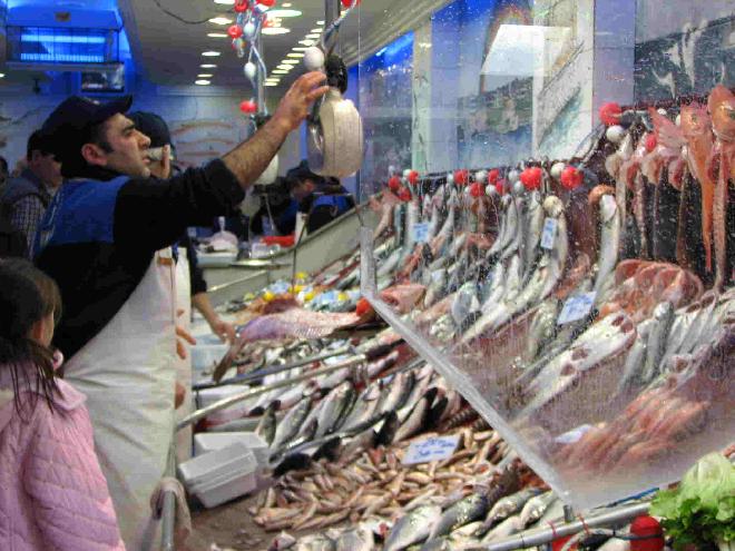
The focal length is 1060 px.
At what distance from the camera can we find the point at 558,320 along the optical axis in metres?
2.68

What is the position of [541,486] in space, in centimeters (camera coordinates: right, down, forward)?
(52, 63, 319)

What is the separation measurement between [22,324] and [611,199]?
1.38 metres

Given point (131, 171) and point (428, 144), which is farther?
point (428, 144)

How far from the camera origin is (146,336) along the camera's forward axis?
3131 millimetres

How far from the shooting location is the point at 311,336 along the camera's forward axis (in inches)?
201

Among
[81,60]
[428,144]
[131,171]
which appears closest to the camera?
[131,171]

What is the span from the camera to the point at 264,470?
417 cm

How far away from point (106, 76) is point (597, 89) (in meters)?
14.6

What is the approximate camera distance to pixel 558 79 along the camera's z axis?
274cm

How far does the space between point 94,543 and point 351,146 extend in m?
1.23

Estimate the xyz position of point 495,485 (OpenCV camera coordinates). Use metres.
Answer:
(0.39, 0.65, 3.26)

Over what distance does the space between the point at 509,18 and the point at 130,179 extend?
1.18m

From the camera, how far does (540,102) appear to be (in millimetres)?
2855

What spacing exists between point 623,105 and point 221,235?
378 inches

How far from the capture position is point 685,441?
2328mm

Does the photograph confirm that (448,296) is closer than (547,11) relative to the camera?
No

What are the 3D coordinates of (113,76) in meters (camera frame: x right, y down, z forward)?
(-3.74, -2.93, 15.60)

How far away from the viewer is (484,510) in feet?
10.4

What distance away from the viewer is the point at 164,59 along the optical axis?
48.4ft

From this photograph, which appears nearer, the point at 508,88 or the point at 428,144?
the point at 508,88

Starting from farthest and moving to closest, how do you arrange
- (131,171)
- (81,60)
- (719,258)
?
(81,60)
(131,171)
(719,258)

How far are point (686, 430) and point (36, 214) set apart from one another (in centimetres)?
349
